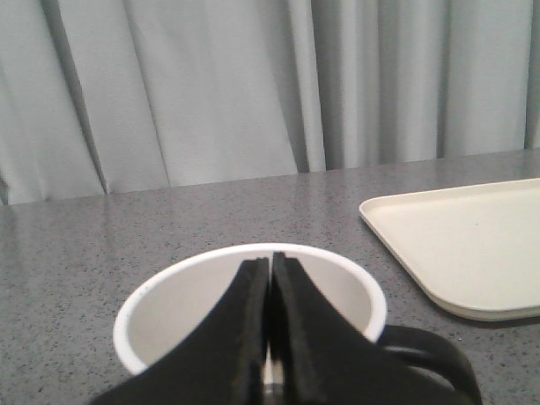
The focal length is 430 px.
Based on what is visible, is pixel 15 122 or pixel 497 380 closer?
pixel 497 380

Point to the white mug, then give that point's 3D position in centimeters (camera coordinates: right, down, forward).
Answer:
(177, 315), at (-4.0, 4.9, 18.8)

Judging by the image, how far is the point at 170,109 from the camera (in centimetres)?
60.8

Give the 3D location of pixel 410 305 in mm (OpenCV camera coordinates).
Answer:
(96, 70, 299)

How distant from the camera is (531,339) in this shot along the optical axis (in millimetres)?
256

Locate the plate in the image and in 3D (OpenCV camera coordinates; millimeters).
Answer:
[468,249], at (165, 39, 364)

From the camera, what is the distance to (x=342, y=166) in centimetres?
67.5

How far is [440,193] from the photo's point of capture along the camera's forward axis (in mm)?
470

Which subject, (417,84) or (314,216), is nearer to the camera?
(314,216)

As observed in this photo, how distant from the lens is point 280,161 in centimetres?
64.0

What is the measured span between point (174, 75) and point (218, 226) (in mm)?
251

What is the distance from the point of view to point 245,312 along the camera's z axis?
86mm

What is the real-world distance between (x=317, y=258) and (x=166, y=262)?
239 mm

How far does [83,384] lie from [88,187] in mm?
416

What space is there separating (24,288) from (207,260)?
259 millimetres

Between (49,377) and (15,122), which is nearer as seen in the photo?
(49,377)

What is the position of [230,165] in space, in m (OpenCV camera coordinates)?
(-0.058, -0.054, 0.632)

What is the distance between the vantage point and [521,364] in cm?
23.9

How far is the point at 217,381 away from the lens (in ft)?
0.20
